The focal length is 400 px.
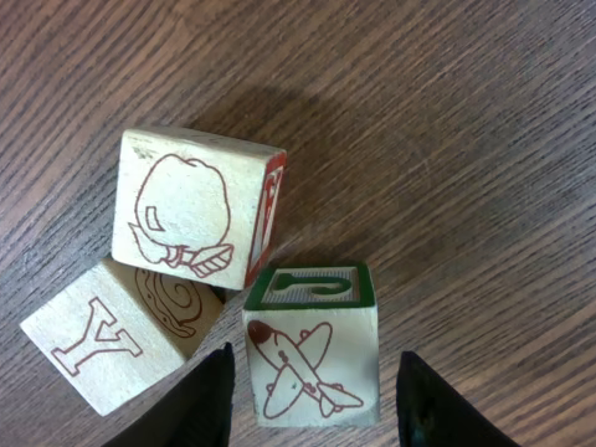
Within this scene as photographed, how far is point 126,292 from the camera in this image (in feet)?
0.29

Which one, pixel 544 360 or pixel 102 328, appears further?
pixel 544 360

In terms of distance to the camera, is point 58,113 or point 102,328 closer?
point 102,328

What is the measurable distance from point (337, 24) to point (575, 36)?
58 millimetres

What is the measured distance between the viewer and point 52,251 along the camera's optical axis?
0.12m

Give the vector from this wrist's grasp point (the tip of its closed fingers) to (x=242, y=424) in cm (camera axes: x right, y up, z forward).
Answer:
(-2.2, -3.0, 3.6)

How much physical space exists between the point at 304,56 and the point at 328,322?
66 millimetres

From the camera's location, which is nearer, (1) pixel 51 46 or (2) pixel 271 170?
(2) pixel 271 170

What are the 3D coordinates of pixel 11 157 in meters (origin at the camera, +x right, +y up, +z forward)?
(-0.082, 0.019, 0.118)

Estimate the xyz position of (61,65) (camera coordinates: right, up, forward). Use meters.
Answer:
(-0.063, 0.043, 0.110)

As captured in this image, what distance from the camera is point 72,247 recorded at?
123mm

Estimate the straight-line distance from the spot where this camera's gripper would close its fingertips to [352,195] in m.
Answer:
0.05

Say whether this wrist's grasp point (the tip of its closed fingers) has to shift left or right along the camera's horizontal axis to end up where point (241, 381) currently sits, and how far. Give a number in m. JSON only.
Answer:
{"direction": "left", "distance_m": 0.021}

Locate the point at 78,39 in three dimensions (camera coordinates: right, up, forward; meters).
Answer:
(-0.058, 0.049, 0.108)

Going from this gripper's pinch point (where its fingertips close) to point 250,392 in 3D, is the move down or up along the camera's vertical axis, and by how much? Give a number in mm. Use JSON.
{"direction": "down", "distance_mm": 19}

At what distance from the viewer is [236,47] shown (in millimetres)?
103

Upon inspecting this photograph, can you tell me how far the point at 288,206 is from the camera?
4.39 inches

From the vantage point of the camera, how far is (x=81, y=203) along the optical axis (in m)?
0.12

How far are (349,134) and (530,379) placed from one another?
0.09 meters

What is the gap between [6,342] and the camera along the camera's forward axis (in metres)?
0.13

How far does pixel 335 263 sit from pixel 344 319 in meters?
0.03

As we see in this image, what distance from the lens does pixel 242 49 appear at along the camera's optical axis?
10.3cm

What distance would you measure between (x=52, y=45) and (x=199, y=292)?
0.252 ft

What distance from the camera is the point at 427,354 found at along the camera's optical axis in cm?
11.7
